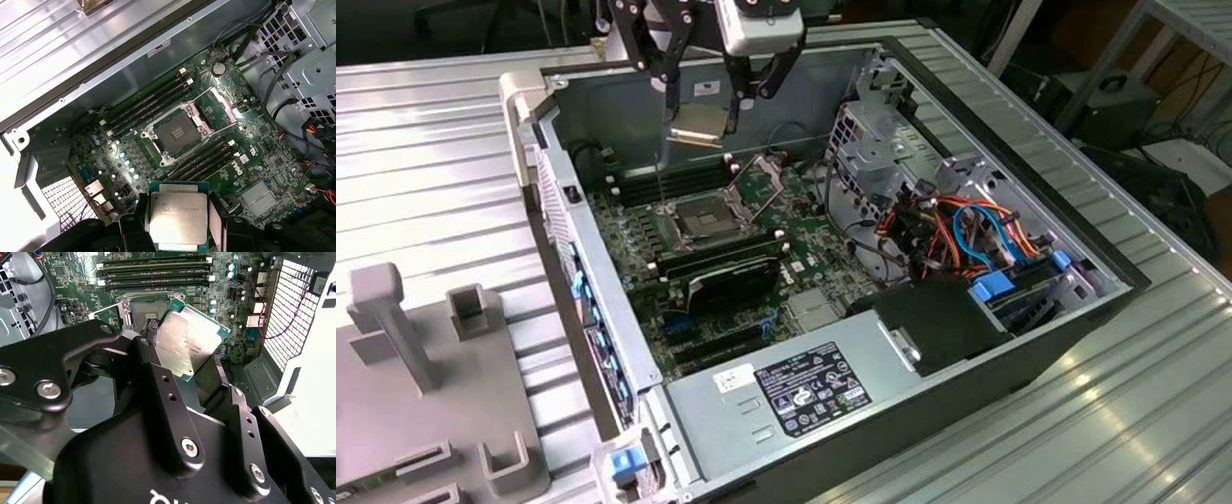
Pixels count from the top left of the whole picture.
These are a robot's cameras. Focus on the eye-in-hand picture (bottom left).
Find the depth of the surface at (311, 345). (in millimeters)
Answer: 176 mm
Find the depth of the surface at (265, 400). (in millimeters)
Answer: 238 mm
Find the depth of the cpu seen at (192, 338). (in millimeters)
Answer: 150 mm
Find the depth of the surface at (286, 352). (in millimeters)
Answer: 230 mm
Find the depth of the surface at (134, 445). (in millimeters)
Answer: 66 mm
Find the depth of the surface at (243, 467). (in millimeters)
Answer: 71 mm
